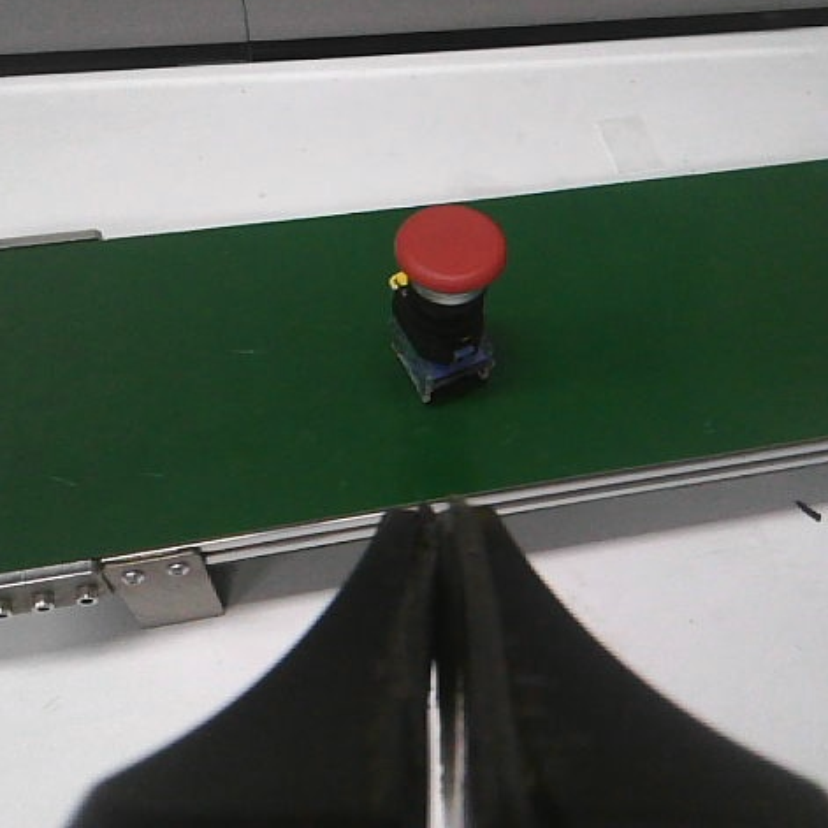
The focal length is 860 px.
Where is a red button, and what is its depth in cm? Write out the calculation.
Pixel: (449, 246)
Edges: (396, 249), (505, 249)
Span in the image = 505 - 396 = 109 px
True span ≈ 3.6 cm
Distance from the camera = focal length × true span / span in the image = 860 × 3.6 / 109 = 28.4 cm
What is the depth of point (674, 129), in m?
0.544
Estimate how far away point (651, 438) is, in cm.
33.9
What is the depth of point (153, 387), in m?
0.341
